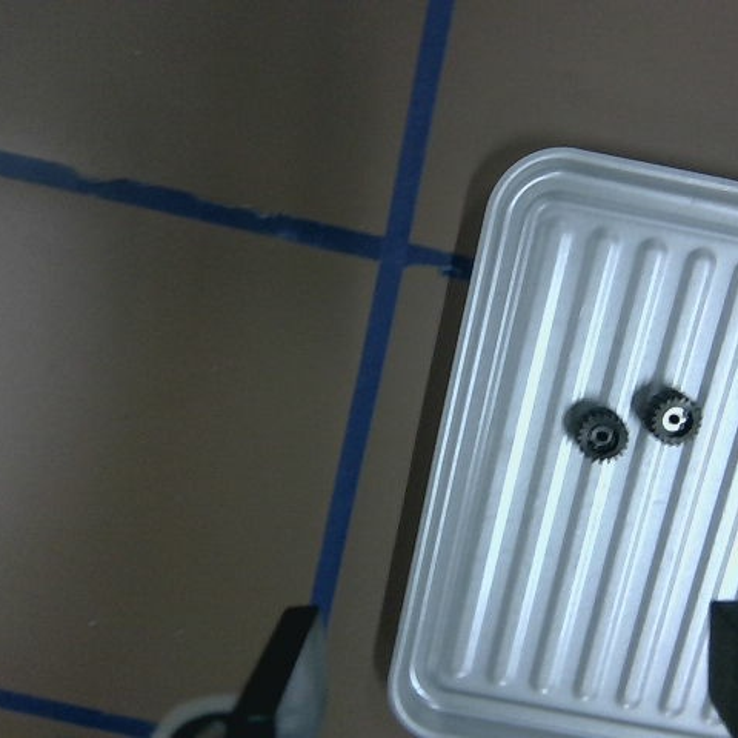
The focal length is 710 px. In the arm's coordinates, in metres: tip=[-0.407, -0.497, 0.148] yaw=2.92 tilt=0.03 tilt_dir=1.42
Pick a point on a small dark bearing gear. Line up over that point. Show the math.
Small dark bearing gear: pixel (598, 431)
Where the gripper would land: (489, 462)
Offset right in the picture ≈ 0.045 m
Offset up in the picture ≈ 0.014 m
Picture right, in the arm's axes = (cos(yaw), sin(yaw)) = (cos(2.92), sin(2.92)) = (-0.976, 0.220)
Picture up, in the arm's axes = (-sin(yaw), cos(yaw)) = (-0.220, -0.976)
Move = offset right × picture right + offset up × picture up = 0.045 × (-0.976, 0.220) + 0.014 × (-0.220, -0.976) = (-0.047, -0.004) m
Goal = tip + move = (-0.407, -0.497) + (-0.047, -0.004) = (-0.454, -0.501) m
Distance to move = √((-0.047)² + (-0.004)²) = 0.047 m
Lined up already (within 0.02 m)? 0.047 ≥ 0.02, so no
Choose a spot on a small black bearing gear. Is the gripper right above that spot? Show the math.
Small black bearing gear: pixel (674, 418)
Where the gripper would land: (489, 462)
Offset right in the picture ≈ 0.077 m
Offset up in the picture ≈ 0.017 m
Picture right, in the arm's axes = (cos(yaw), sin(yaw)) = (cos(2.92), sin(2.92)) = (-0.976, 0.220)
Picture up, in the arm's axes = (-sin(yaw), cos(yaw)) = (-0.220, -0.976)
Move = offset right × picture right + offset up × picture up = 0.077 × (-0.976, 0.220) + 0.017 × (-0.220, -0.976) = (-0.079, 0.000) m
Goal = tip + move = (-0.407, -0.497) + (-0.079, 0.000) = (-0.486, -0.497) m
Distance to move = √((-0.079)² + 0.000²) = 0.079 m
Lined up (within 0.02 m)? 0.079 ≥ 0.02, so no
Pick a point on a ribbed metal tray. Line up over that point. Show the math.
Ribbed metal tray: pixel (568, 572)
Where the gripper would land: (489, 462)
Offset right in the picture ≈ 0.034 m
Offset up in the picture ≈ -0.052 m
Picture right, in the arm's axes = (cos(yaw), sin(yaw)) = (cos(2.92), sin(2.92)) = (-0.976, 0.220)
Picture up, in the arm's axes = (-sin(yaw), cos(yaw)) = (-0.220, -0.976)
Move = offset right × picture right + offset up × picture up = 0.034 × (-0.976, 0.220) + (-0.052) × (-0.220, -0.976) = (-0.022, 0.058) m
Goal = tip + move = (-0.407, -0.497) + (-0.022, 0.058) = (-0.429, -0.439) m
Distance to move = √((-0.022)² + 0.058²) = 0.062 m
Lined up already (within 0.02 m)? 0.062 ≥ 0.02, so no
